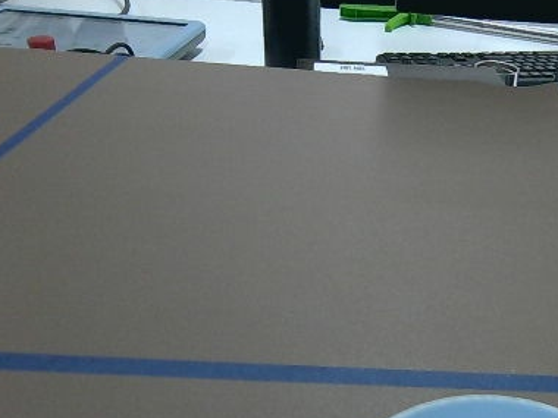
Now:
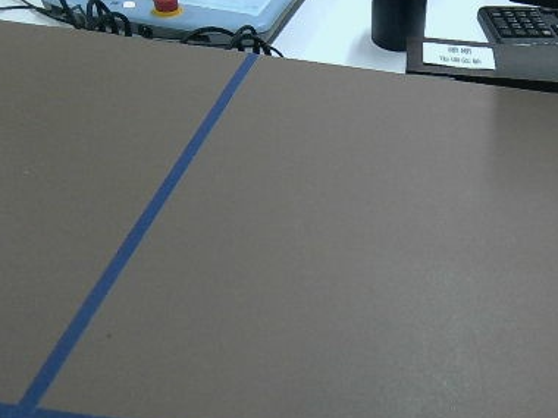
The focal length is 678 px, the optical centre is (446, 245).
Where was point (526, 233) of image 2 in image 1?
[418, 176]
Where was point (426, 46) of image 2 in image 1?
[318, 64]
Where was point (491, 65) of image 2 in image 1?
[383, 74]
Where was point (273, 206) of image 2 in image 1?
[129, 162]
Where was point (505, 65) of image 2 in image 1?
[398, 73]
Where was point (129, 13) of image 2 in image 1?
hidden
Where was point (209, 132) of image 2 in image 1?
[62, 110]
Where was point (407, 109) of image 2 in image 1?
[290, 92]
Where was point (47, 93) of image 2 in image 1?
out of view
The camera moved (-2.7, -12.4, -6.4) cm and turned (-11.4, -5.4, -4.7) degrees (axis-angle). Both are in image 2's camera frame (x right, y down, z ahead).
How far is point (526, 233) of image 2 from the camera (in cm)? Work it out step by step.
Same point in image 1: (418, 176)
Lens distortion: small
With the camera's turn undone = (418, 176) rotated by (11.4, 5.4, 4.7) degrees = (494, 35)
Parallax in y = 35 - 233 = -198 px
Pixels from centre = 35 - 245 = -210 px
Depth = (focal length * move down - pixels from centre * move ahead) / parallax = (678 * (-12.4) - (-210) * (-6.4)) / (-198) = (-8407.2 - 1344) / (-198) = -9751.2 / (-198) = 49.2 cm
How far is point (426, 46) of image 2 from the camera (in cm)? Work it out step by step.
Same point in image 1: (318, 64)
Lens distortion: small
With the camera's turn undone = (318, 64) rotated by (11.4, 5.4, 4.7) degrees = (398, -95)
Parallax in y = -95 - 46 = -141 px
Pixels from centre = -95 - 245 = -340 px
Depth = (focal length * move down - pixels from centre * move ahead) / parallax = (678 * (-12.4) - (-340) * (-6.4)) / (-141) = (-8407.2 - 2176) / (-141) = -10583.2 / (-141) = 75.1 cm
